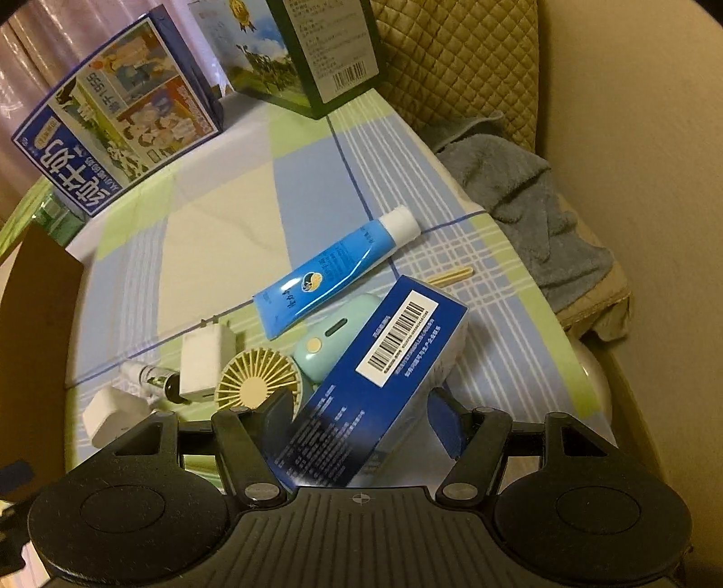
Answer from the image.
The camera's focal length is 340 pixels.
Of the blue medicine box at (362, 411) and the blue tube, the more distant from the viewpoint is the blue tube.
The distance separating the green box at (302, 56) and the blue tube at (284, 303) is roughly 270mm.
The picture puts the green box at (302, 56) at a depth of 284mm.
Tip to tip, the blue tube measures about 140mm.
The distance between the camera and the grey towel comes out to 508mm.
